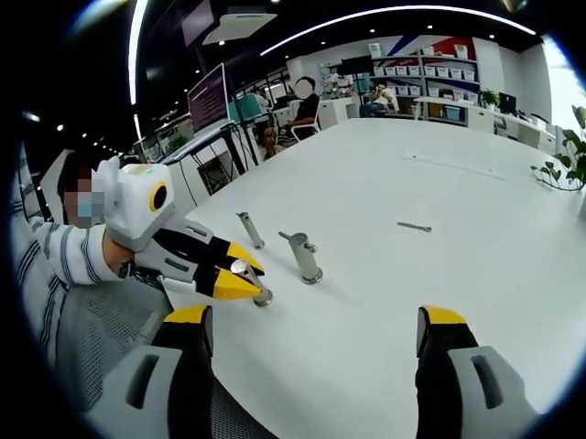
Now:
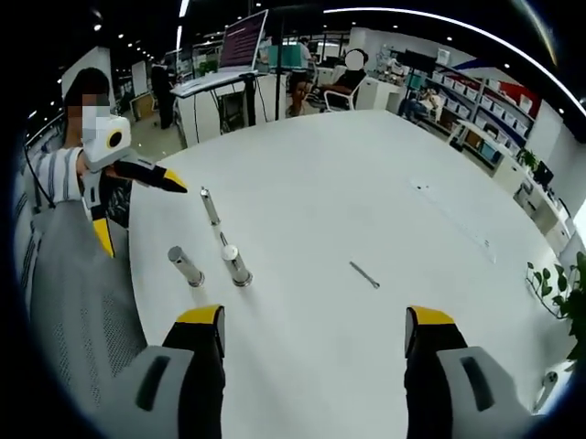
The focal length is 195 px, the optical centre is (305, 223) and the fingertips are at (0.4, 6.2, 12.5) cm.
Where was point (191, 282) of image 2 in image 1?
[259, 301]
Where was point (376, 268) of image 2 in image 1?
[421, 218]
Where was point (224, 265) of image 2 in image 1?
[289, 273]
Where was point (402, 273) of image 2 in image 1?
[442, 214]
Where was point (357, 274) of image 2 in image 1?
[408, 228]
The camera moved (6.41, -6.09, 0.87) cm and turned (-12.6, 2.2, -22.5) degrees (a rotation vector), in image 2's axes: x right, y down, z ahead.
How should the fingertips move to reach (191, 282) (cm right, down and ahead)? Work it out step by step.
Same point in image 1: (259, 301)
Lens distortion: too large to triangulate
Depth ≈ 21.1 cm
Right of the camera ≈ -14.6 cm
Down from the camera ≈ 7.5 cm
From the fingertips = (right, down, depth) - fingertips = (-14.6, 7.5, 21.1) - (0.4, 6.2, 12.5) = (-15.0, 1.3, 8.6) cm
Between the fingers? no
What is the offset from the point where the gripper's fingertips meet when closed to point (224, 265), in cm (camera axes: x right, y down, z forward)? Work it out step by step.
Same point in image 1: (289, 273)
Lens distortion: too large to triangulate
Depth ≈ 24.0 cm
Right of the camera ≈ -10.8 cm
Down from the camera ≈ 5.6 cm
From the fingertips = (right, down, depth) - fingertips = (-10.8, 5.6, 24.0) - (0.4, 6.2, 12.5) = (-11.2, -0.6, 11.5) cm
Between the fingers? no
